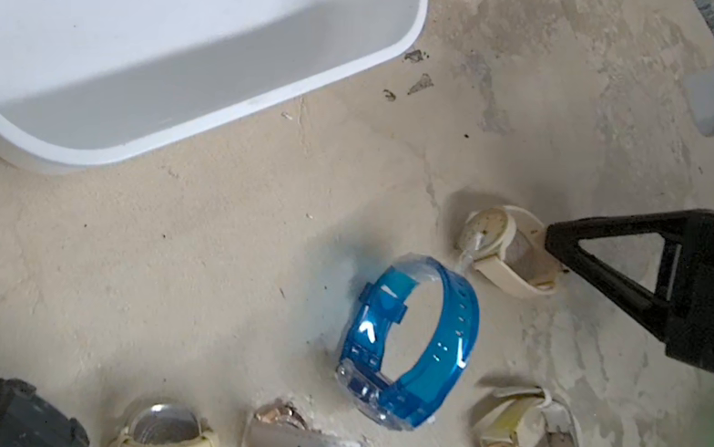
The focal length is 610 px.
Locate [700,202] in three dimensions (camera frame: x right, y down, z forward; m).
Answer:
(0.243, -0.021, 0.546)

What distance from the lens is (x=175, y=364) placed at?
0.27m

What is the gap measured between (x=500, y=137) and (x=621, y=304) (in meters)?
0.11

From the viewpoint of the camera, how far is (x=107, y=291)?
10.16 inches

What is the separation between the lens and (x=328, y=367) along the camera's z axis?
32.2cm

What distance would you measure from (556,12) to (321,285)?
0.963 ft

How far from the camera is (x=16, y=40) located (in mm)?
243

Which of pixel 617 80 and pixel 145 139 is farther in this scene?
pixel 617 80

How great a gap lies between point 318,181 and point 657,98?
0.33 m

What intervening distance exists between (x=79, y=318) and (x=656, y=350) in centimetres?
37.7

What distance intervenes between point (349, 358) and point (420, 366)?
1.63 inches

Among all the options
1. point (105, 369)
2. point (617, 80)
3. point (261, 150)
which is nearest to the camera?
point (105, 369)

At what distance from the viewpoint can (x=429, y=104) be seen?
0.40 metres

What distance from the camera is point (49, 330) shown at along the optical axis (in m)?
0.24

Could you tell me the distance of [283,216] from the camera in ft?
1.05

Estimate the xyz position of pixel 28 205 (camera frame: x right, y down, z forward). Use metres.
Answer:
(-0.142, -0.006, 0.242)

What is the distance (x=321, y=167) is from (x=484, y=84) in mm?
147

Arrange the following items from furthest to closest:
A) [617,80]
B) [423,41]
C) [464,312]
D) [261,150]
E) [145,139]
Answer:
[617,80] > [423,41] > [261,150] > [464,312] > [145,139]

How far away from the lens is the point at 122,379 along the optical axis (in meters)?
0.26

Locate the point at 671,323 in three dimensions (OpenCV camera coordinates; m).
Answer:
(0.147, 0.042, 0.366)

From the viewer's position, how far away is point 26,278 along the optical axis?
0.24 m

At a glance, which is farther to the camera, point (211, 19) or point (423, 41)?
point (423, 41)
